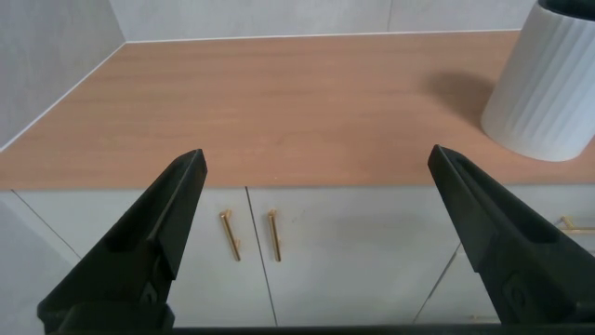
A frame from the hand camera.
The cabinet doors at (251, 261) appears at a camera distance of 66.3 centimeters.
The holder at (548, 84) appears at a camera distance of 39.8 centimeters.
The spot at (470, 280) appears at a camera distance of 71.6 centimeters.
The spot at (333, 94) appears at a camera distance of 63.4 centimeters.
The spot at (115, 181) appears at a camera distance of 46.9 centimeters.
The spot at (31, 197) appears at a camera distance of 52.4 centimeters.
